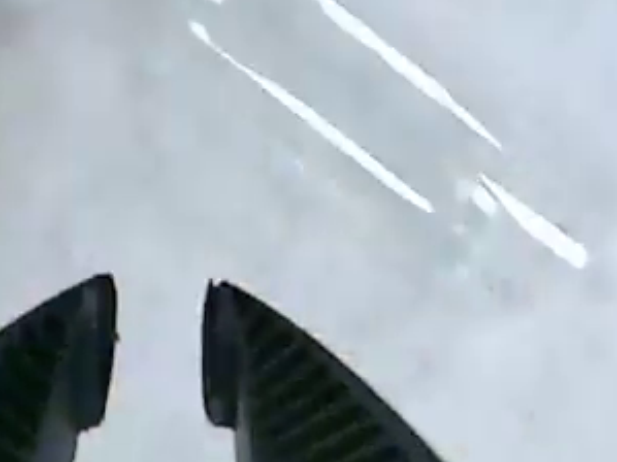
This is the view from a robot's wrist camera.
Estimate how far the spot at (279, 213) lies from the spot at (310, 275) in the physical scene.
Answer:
approximately 1.5cm
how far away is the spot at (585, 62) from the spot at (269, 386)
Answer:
approximately 15.8cm
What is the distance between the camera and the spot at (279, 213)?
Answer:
approximately 20.7cm
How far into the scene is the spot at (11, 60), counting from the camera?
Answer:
approximately 19.1cm
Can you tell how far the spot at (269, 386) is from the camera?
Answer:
approximately 11.4cm
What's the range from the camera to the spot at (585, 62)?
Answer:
approximately 24.1cm
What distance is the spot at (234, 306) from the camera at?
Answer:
approximately 13.0cm
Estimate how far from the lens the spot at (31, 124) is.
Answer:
approximately 19.1cm
